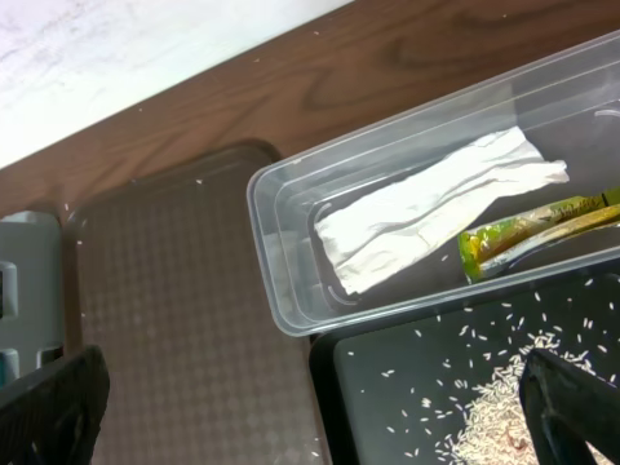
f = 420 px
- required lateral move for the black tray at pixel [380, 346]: right
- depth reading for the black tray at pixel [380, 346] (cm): 37.6
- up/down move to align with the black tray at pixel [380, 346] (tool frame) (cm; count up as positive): -18.0
